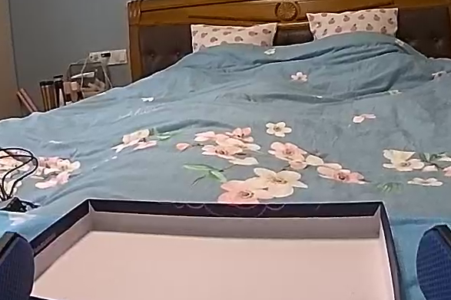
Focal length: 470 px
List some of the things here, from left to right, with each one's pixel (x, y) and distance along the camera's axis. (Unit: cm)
- floral pillow: [203, 36], 238.8 cm
- floral pillow: [385, 21], 208.4 cm

